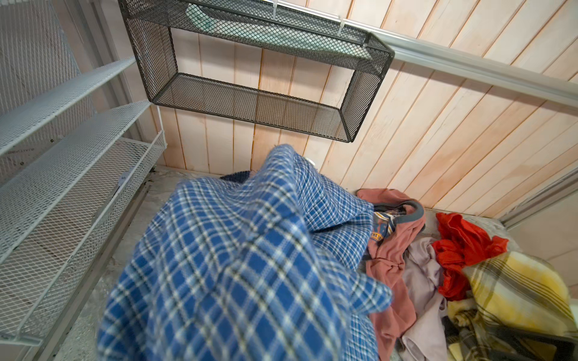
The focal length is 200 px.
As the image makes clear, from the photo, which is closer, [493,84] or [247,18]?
[247,18]

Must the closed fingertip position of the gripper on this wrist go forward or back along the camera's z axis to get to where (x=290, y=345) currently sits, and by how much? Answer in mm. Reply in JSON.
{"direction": "back", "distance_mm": 44}

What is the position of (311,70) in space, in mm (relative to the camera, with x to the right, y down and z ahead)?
(55, -216, 410)

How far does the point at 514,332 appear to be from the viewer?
0.334m

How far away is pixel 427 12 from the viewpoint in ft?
1.122

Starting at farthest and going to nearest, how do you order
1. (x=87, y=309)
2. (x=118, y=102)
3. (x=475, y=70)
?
(x=118, y=102)
(x=475, y=70)
(x=87, y=309)

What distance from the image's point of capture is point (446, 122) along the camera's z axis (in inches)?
18.78

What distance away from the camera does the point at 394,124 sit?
0.483 m

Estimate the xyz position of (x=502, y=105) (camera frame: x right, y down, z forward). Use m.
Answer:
(0.482, -0.165, 0.446)

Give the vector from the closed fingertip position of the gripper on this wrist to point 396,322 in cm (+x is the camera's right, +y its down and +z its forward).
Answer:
(20.3, 18.1, 27.0)

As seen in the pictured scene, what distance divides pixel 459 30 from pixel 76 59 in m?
0.653

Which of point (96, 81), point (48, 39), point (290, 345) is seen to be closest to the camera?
point (290, 345)

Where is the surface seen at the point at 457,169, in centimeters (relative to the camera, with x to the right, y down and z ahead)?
(48.6, -4.1, 56.7)

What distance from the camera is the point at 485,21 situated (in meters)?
0.347

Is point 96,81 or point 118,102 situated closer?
point 96,81

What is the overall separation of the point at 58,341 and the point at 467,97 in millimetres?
852

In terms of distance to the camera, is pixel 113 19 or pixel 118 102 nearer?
pixel 113 19

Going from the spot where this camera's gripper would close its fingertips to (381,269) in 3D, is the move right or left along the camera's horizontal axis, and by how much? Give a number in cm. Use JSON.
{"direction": "right", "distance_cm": 21.0}

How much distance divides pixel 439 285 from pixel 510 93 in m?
0.410

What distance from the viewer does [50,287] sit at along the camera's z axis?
20.8cm

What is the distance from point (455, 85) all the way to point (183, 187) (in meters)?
0.561

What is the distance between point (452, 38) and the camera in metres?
0.363

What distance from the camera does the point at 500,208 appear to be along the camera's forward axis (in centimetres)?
67.2

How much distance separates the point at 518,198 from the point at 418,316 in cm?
58.7

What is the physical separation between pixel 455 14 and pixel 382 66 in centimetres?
22.1

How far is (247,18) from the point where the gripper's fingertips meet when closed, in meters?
0.287

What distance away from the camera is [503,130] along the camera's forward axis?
1.594 ft
